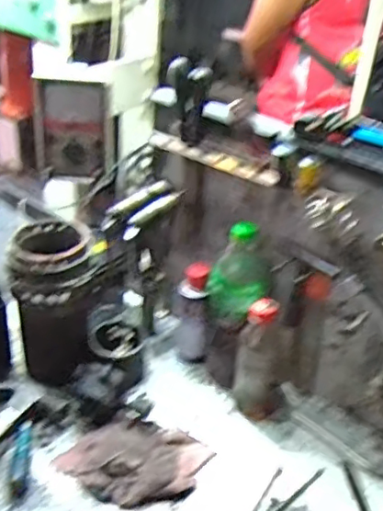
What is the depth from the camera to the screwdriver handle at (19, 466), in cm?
78.9
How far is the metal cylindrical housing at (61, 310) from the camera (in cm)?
90.9
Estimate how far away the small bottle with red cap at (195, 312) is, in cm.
92.3
